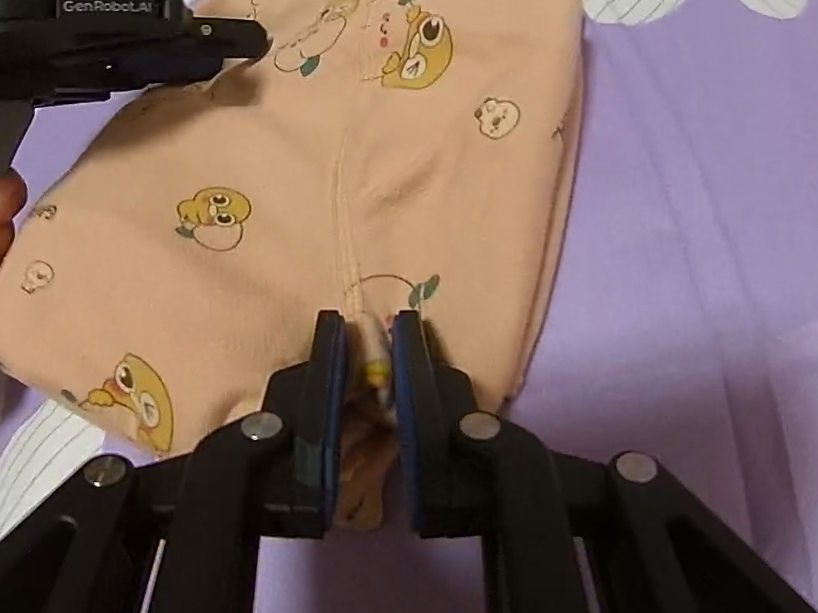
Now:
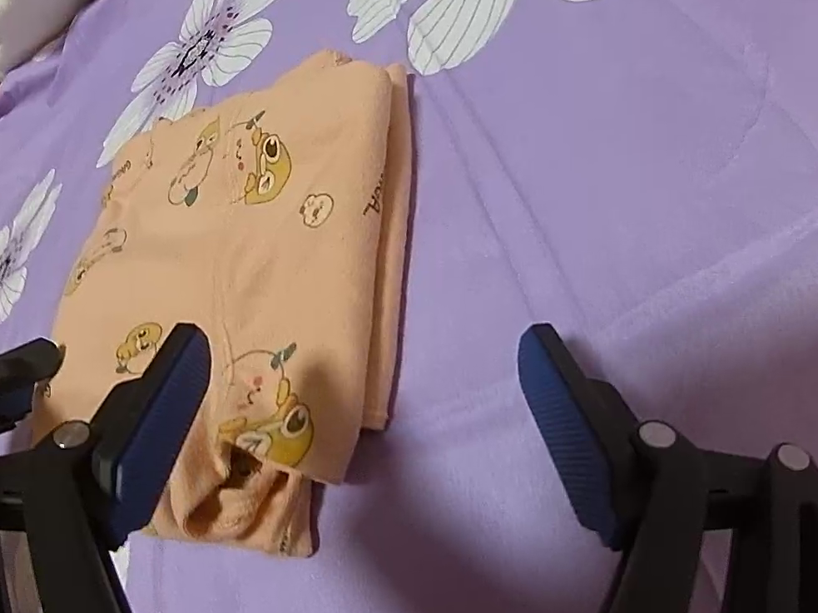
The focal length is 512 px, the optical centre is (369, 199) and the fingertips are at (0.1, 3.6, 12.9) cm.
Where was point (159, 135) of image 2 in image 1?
out of view
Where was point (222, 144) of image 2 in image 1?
[361, 14]
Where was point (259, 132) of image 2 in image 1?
[417, 10]
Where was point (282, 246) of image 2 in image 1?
[438, 145]
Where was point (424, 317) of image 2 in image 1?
[586, 280]
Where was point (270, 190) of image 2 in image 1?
[419, 76]
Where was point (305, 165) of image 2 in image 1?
[477, 62]
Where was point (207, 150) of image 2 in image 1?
[338, 18]
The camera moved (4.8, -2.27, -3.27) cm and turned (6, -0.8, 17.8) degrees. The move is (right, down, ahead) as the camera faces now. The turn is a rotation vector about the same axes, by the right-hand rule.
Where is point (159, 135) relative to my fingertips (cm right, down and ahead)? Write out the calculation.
Match in image 1: out of view, so can't triangulate
Depth ≈ 29.5 cm
Right of the camera ≈ -13.0 cm
Down from the camera ≈ -4.0 cm
From the fingertips = (right, down, depth) − fingertips = (-13.0, -4.0, 29.5) − (0.1, 3.6, 12.9) = (-13.1, -7.6, 16.6) cm
Is that point where the fingertips would close? no
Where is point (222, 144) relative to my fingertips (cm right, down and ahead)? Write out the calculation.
Match in image 1: (361, 14)
Lens distortion: small
Without the rotation = (361, 14) rotated by (-6, 0.8, -17.8) degrees = (322, 82)
Parallax in x = 322 − 222 = 100 px
Pixels from centre = 322 − 369 = -47 px
Depth = (focal length × move right − pixels from centre × move ahead) ÷ parallax = (512 × 4.8 − (-47) × (-3.27)) ÷ 100 = (2457.6 − 153.69) ÷ 100 = 2303.91 ÷ 100 = 23.0 cm
Right of the camera ≈ -6.9 cm
Down from the camera ≈ -2.6 cm
From the fingertips = (right, down, depth) − fingertips = (-6.9, -2.6, 23.0) − (0.1, 3.6, 12.9) = (-7.0, -6.2, 10.1) cm
Is that point where the fingertips would close? no
